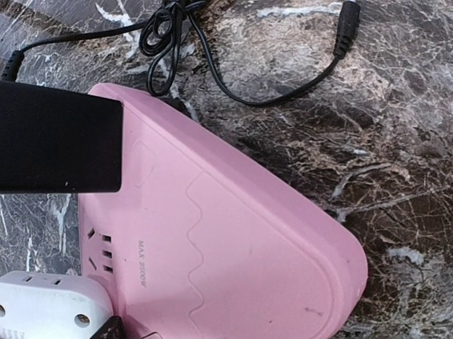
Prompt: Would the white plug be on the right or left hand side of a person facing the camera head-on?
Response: right

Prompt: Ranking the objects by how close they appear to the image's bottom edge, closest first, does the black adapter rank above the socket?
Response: no

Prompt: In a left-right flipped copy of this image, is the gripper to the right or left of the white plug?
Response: left

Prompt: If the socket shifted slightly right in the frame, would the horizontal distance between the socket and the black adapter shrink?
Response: no

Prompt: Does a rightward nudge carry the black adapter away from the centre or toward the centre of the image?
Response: toward the centre

